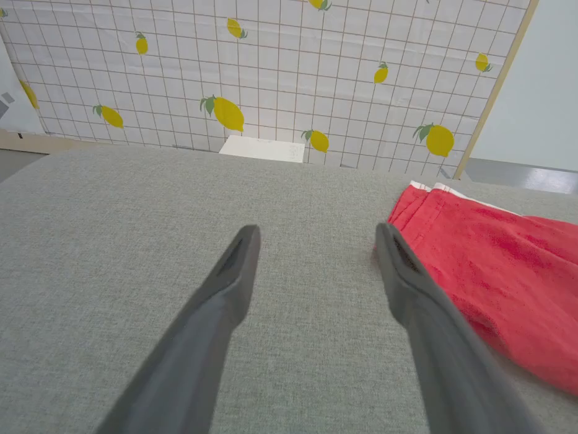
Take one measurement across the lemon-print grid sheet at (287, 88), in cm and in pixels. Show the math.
Actual size ~ 124.7 cm
Edges: (31, 88), (499, 88)
Size in pixels = 499 - 31 = 468 px
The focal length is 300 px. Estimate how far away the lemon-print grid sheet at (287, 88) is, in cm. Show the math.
Distance = focal length * actual size / size in pixels = 300 * 124.7 / 468 = 79.9 cm
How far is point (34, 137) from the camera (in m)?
0.918
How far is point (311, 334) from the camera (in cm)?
18.8
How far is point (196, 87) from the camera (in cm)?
79.3
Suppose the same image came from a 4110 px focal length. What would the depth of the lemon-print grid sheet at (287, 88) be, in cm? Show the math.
Distance = focal length * actual size / size in pixels = 4110 * 124.7 / 468 = 1095.1 cm
